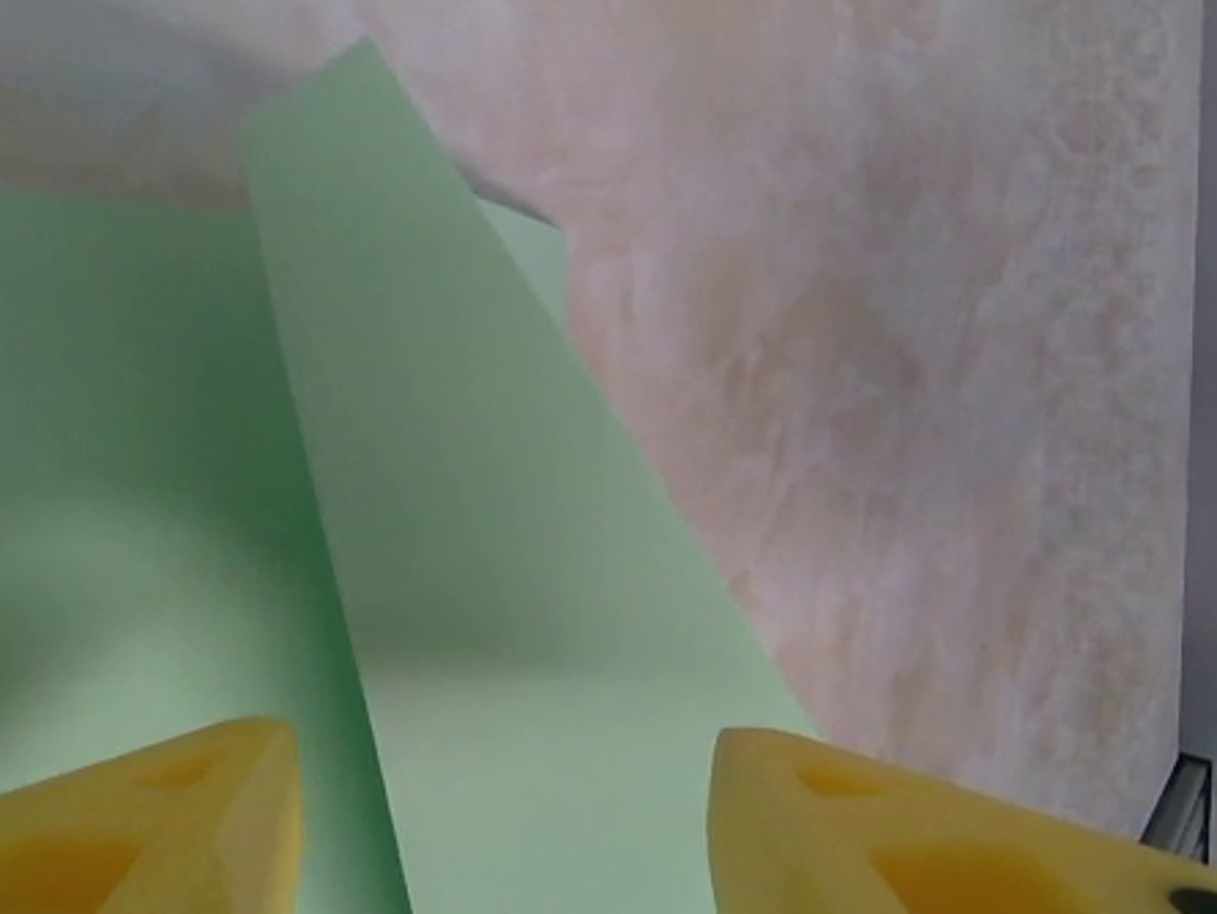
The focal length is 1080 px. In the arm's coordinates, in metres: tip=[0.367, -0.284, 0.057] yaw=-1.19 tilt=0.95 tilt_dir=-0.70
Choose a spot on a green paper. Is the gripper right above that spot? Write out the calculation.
Green paper: pixel (69, 562)
Where the gripper would land: (236, 678)
Offset right in the image: about -0.018 m
Offset up in the image: about 0.016 m
Image right, in the arm's axes = (cos(yaw), sin(yaw)) = (cos(-1.19), sin(-1.19)) = (0.372, -0.928)
Image up, in the arm's axes = (-sin(yaw), cos(yaw)) = (0.928, 0.372)
Move = offset right * image right + offset up * image up = -0.018 * (0.372, -0.928) + 0.016 * (0.928, 0.372) = (0.008, 0.023) m
New position = tip + move = (0.367, -0.284) + (0.008, 0.023) = (0.375, -0.261) m
Length of the move = sqrt(0.008^2 + 0.023^2) = 0.024 m
Lined up (within 0.02 m)? 0.024 >= 0.02, so no
